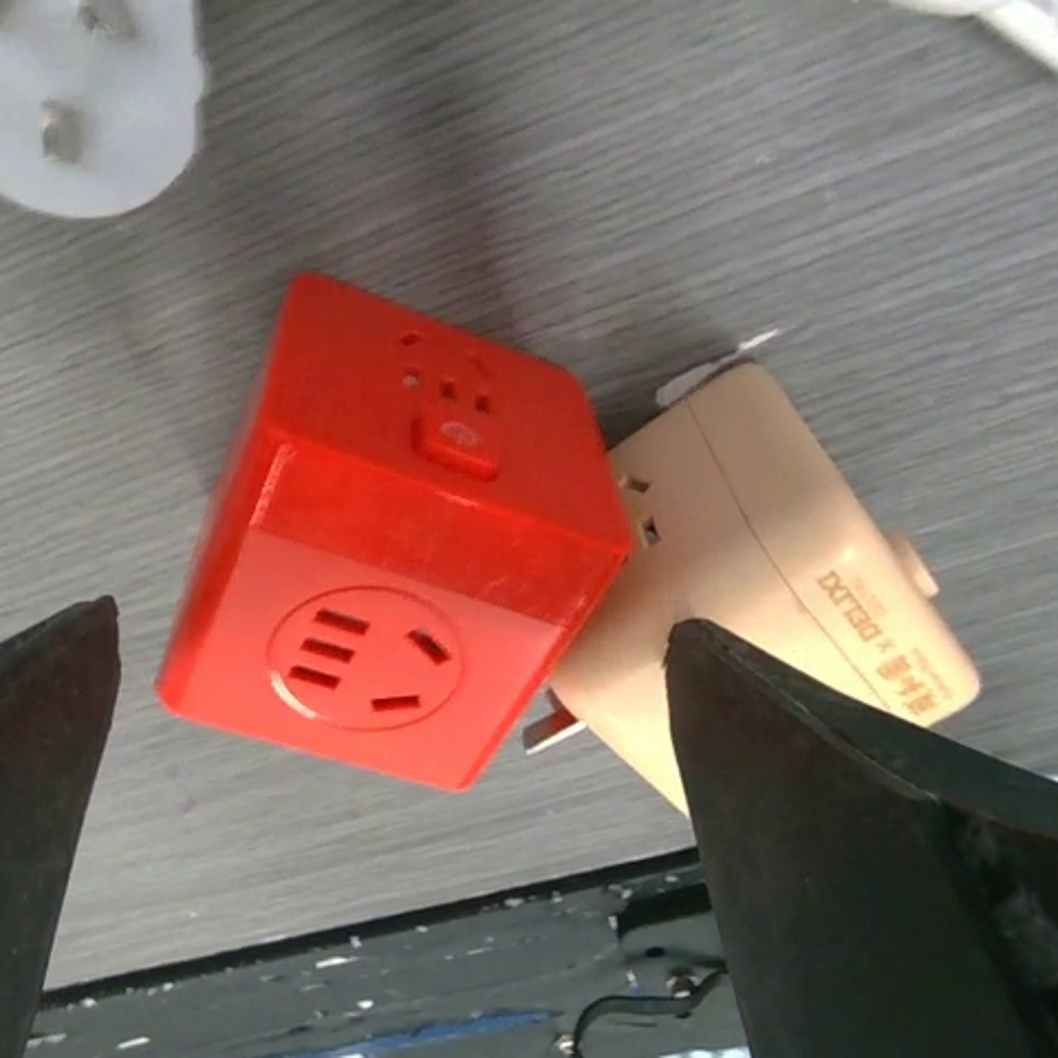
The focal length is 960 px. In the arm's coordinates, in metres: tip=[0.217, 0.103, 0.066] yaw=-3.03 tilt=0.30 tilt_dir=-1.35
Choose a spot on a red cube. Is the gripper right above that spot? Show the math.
Red cube: pixel (395, 552)
Going straight down, the gripper lands at: (388, 639)
Error right in the image ≈ 0.002 m
Error up in the image ≈ 0.017 m
Image right, in the arm's axes = (cos(yaw), sin(yaw)) = (cos(-3.03), sin(-3.03)) = (-0.994, -0.111)
Image up, in the arm's axes = (-sin(yaw), cos(yaw)) = (0.111, -0.994)
Move = error right × image right + error up × image up = 0.002 × (-0.994, -0.111) + 0.017 × (0.111, -0.994) = (0.000, -0.017) m
Goal = tip + move = (0.217, 0.103) + (0.000, -0.017) = (0.217, 0.086) m
Length of the move = √(0.000² + (-0.017)²) = 0.017 m
Lined up (within 0.02 m)? 0.017 < 0.02, so yes
